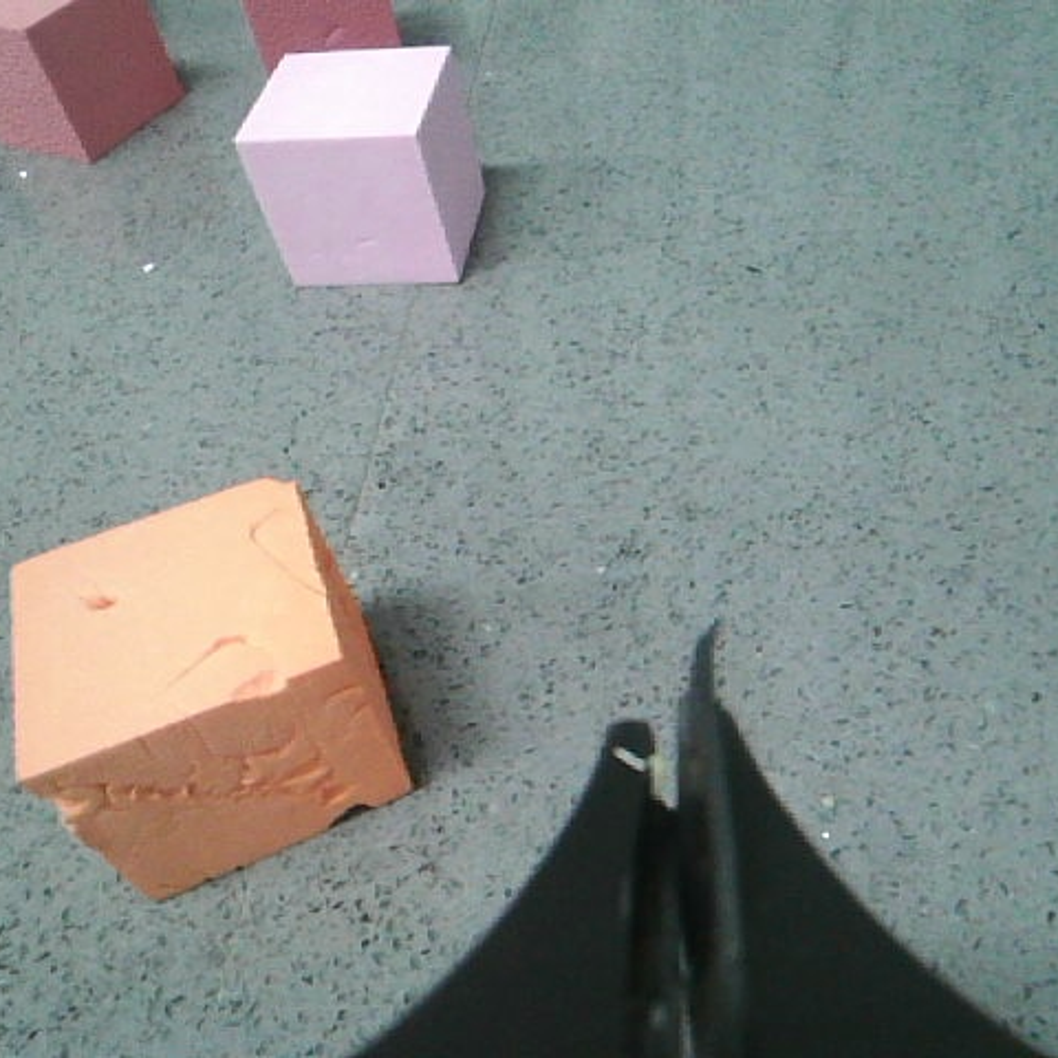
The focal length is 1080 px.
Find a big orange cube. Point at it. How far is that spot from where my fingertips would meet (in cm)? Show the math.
Where the fingertips would meet: at (682, 801), depth ≈ 11.7 cm
Big orange cube: at (203, 717), depth ≈ 21.6 cm
Forward = object depth - fingertip depth = 21.6 - 11.7 = 9.9 cm
Right of the fingertips ≈ -9.2 cm
Down from the fingertips ≈ 1.0 cm
Total distance = √(forward² + right² + down²) = √(9.9² + (-9.2)² + 1.0²) = 13.6 cm
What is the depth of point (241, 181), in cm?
46.0
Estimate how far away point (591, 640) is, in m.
0.290
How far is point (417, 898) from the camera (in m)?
0.247
